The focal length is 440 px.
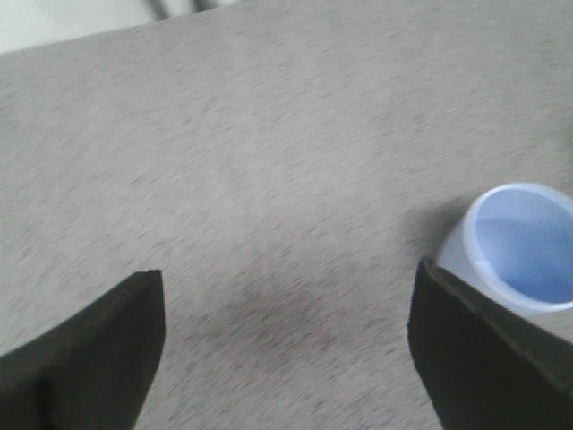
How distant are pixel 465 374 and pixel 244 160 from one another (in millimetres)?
326

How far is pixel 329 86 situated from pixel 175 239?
0.209 meters

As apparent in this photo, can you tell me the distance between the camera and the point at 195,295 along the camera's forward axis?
346mm

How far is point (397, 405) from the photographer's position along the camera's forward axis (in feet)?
1.038

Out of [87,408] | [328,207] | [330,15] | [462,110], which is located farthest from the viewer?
[330,15]

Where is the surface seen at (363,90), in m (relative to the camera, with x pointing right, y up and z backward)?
(0.076, 0.103, -0.435)

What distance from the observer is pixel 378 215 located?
0.379m

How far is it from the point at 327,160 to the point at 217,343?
0.182 metres

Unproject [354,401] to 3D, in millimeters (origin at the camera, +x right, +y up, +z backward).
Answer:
(49, -148, -317)

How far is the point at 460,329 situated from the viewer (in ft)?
0.294

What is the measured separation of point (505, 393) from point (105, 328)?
72mm

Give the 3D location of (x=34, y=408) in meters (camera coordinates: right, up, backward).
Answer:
(-0.035, -0.030, -0.062)

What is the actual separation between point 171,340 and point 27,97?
10.73 inches

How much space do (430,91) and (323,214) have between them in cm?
17.2

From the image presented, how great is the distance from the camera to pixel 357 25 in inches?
18.54

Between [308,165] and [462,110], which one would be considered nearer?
[308,165]

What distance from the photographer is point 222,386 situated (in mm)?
319

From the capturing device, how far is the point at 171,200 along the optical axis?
0.380 metres

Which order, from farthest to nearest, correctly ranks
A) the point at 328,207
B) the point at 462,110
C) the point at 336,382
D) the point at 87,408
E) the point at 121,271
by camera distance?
the point at 462,110 > the point at 328,207 > the point at 121,271 > the point at 336,382 > the point at 87,408

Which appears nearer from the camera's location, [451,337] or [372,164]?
[451,337]

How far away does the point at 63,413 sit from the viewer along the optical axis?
0.068m

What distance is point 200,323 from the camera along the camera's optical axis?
33.7 cm

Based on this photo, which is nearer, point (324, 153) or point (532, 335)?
point (532, 335)
